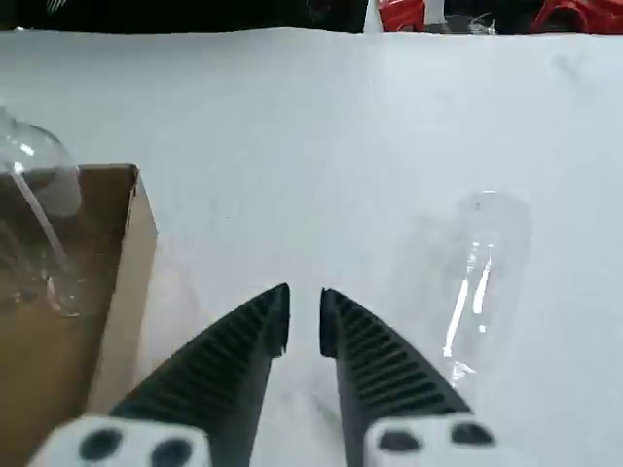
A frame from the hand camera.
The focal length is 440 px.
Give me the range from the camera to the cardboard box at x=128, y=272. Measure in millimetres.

191 millimetres, roughly.

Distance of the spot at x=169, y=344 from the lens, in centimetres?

Roughly 20.9 centimetres.

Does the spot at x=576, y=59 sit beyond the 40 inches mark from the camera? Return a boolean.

False

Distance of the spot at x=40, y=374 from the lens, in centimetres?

Roughly 19.4 centimetres.

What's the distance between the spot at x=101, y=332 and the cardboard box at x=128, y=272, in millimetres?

Straight line: 41 millimetres.

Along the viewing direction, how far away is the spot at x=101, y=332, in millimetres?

209 millimetres from the camera.

